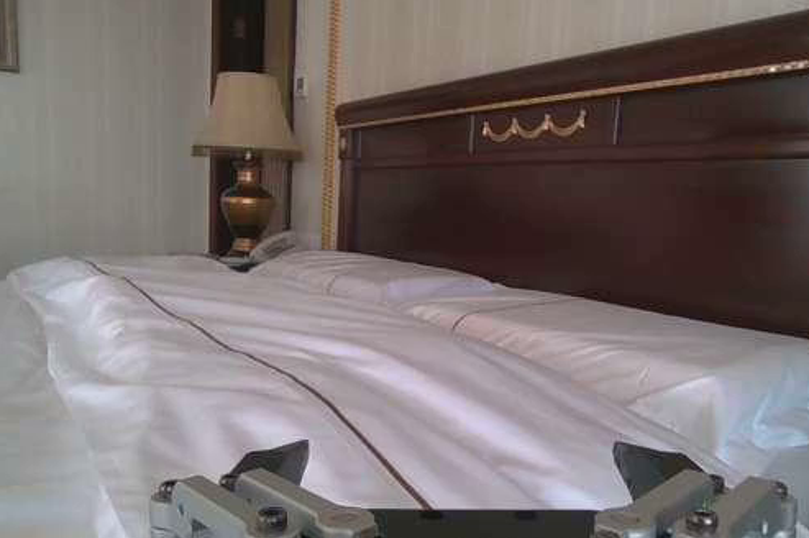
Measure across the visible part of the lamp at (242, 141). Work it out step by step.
Actual span ≈ 57.5 cm
Opposite edges: (221, 75), (268, 220)
Span in pixels = sqrt((268 - 221)^2 + (220 - 75)^2) = 152 px
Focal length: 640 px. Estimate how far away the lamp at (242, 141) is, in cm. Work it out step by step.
Depth = focal length * actual span / span in pixels = 640 * 57.5 / 152 = 242.1 cm
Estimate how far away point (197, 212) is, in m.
3.665
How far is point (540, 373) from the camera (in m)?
0.663
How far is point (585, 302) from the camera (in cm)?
122.0
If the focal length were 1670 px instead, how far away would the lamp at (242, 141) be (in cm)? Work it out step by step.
Depth = focal length * actual span / span in pixels = 1670 * 57.5 / 152 = 631.7 cm
